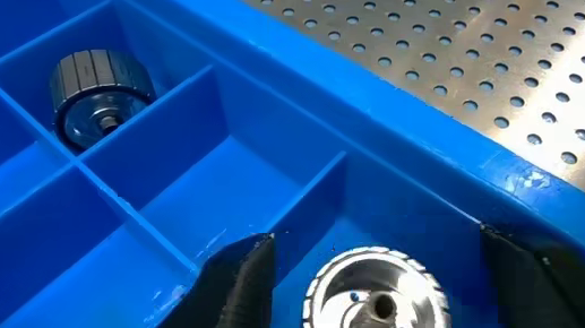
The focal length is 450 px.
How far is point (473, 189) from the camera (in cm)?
10.5
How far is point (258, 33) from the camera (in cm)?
13.3
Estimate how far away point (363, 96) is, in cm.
11.8
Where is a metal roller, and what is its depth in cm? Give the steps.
Position in the image: (376, 314)
Endpoints: (303, 322), (450, 322)
Span in the image = 450 - 303 = 147 px
Real span ≈ 3.8 cm
Distance = focal length · real span / span in the image = 450 · 3.8 / 147 = 11.6 cm
